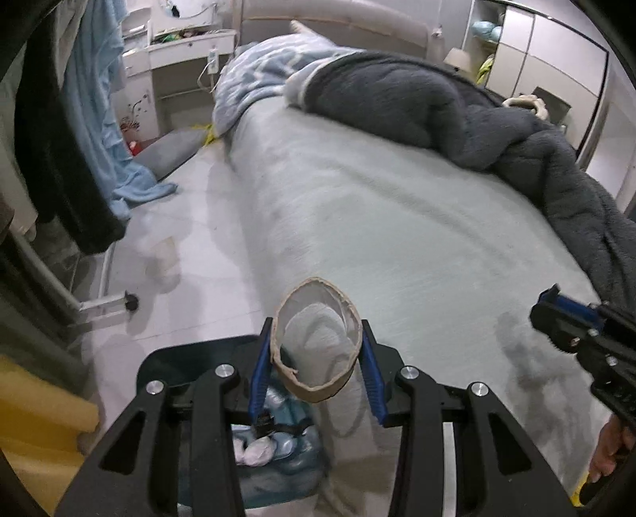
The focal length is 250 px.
What's the depth to the bed @ x=397, y=222, in centimeters? Digits only.
Answer:
22.5
Give the depth of pixel x=496, y=300 relative to the camera. (in centimeters) Digits only.
Answer:
17.0
depth of pixel x=433, y=335
(in centimeters) Digits only.
Answer:
15.5
